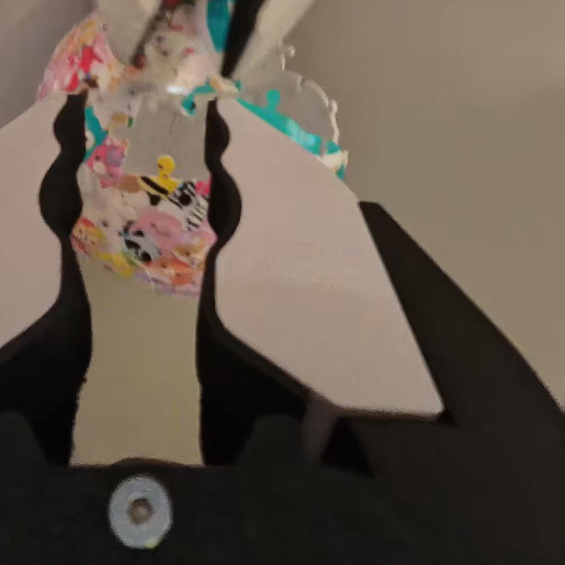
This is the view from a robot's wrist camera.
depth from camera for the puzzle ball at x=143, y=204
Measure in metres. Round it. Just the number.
0.16

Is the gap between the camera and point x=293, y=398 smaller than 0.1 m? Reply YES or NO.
YES

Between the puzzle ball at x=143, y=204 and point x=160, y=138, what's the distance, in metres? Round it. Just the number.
0.02

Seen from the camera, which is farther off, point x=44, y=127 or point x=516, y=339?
point x=516, y=339

